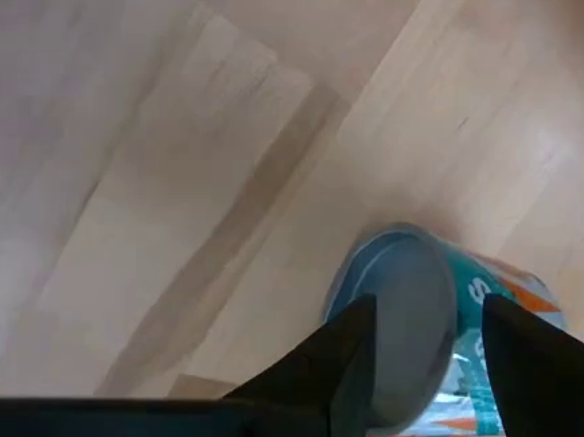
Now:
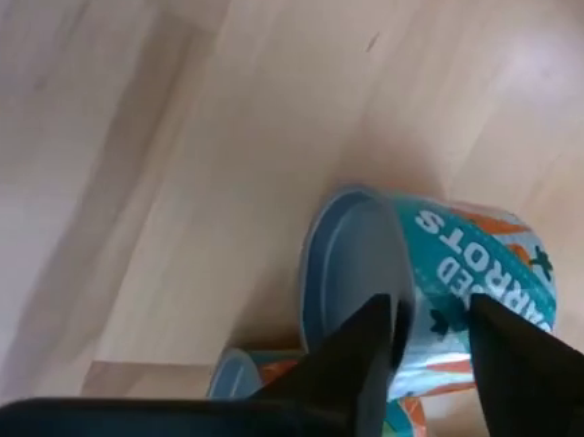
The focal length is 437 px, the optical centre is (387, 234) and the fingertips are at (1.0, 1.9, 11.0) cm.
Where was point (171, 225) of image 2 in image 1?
[271, 265]
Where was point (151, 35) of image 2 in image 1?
[304, 103]
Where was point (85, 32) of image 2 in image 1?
[257, 98]
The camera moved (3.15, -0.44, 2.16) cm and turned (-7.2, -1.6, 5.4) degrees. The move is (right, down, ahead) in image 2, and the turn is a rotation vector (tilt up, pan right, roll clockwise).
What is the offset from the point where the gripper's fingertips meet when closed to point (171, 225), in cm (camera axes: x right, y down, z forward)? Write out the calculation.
In image 1: (271, 265)
Lens distortion: small
Corrected for the turn = (271, 265) rotated by (7.2, 1.6, -5.4) degrees = (285, 220)
Shift in x = 285 - 171 = 114 px
Pixels from centre = 285 - 387 = -102 px
Depth = (focal length · move right - pixels from centre · move ahead) / shift = (437 · 3.15 - (-102) · 2.16) / 114 = (1376.55 - (-220.32)) / 114 = 1596.87 / 114 = 14.0 cm
Right of the camera = (x - centre x) · depth / focal length = (171 - 387) · 14.0 / 437 = -6.9 cm
Down from the camera = (y - centre y) · depth / focal length = (225 - 234) · 14.0 / 437 = -0.3 cm
Offset = (right, down, depth) - fingertips = (-6.9, -0.3, 14.0) - (1.0, 1.9, 11.0) = (-7.9, -2.2, 3.0) cm
Between the fingers? no
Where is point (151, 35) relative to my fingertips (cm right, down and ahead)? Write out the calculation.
In image 1: (304, 103)
Lens distortion: small
Corrected for the turn = (304, 103) rotated by (7.2, 1.6, -5.4) degrees = (298, 50)
Shift in x = 298 - 151 = 147 px
Pixels from centre = 298 - 387 = -89 px
Depth = (focal length · move right - pixels from centre · move ahead) / shift = (437 · 3.15 - (-89) · 2.16) / 147 = (1376.55 - (-192.24)) / 147 = 1568.79 / 147 = 10.7 cm
Right of the camera = (x - centre x) · depth / focal length = (151 - 387) · 10.7 / 437 = -5.8 cm
Down from the camera = (y - centre y) · depth / focal length = (35 - 234) · 10.7 / 437 = -4.9 cm
Offset = (right, down, depth) - fingertips = (-5.8, -4.9, 10.7) - (1.0, 1.9, 11.0) = (-6.8, -6.8, -0.3) cm
Between the fingers? no
